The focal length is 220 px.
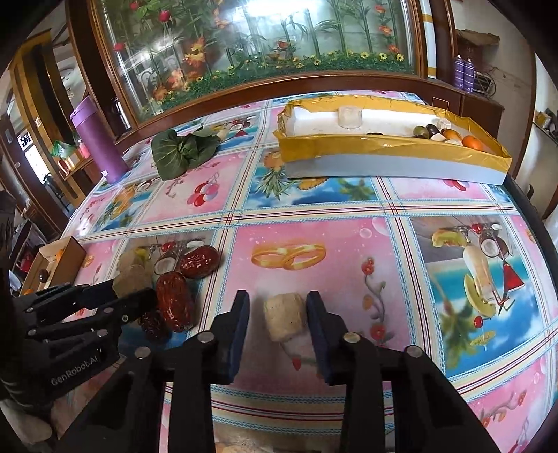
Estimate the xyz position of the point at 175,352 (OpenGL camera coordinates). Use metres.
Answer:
(-0.038, -0.043, -0.067)

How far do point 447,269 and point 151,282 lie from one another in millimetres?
238

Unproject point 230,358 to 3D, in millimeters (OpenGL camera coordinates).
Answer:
(-16, -41, -66)

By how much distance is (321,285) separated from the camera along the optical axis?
0.134m

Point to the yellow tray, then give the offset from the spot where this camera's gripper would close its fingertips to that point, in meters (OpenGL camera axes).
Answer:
(349, 150), offset (0.063, 0.116, -0.039)

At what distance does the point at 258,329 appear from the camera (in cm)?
12.4

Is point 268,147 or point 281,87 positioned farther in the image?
point 281,87

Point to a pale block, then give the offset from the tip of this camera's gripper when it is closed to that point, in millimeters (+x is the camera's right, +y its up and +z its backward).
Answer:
(284, 315), offset (4, -4, 19)

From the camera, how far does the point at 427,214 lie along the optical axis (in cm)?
15.0

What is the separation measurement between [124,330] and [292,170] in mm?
216

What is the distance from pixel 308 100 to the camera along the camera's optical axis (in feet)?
0.945

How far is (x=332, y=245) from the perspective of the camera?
0.498ft

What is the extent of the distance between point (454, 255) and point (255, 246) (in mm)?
158

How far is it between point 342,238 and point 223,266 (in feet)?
0.303

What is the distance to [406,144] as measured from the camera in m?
0.148

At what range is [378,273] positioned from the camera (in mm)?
130

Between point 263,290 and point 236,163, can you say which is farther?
point 236,163

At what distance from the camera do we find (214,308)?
0.455ft
